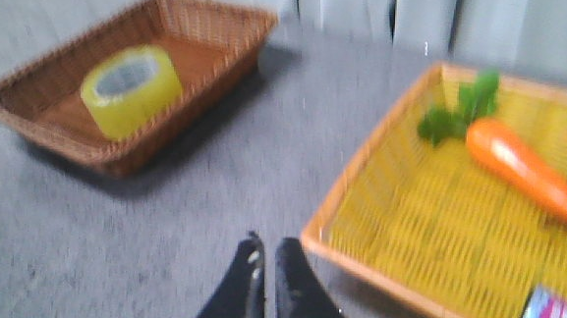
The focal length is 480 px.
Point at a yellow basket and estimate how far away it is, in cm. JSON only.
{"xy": [413, 219], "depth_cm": 44.0}
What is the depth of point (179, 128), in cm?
55.9
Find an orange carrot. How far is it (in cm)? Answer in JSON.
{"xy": [493, 145], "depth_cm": 45.8}
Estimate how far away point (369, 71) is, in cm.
66.3
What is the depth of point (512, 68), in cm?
63.8
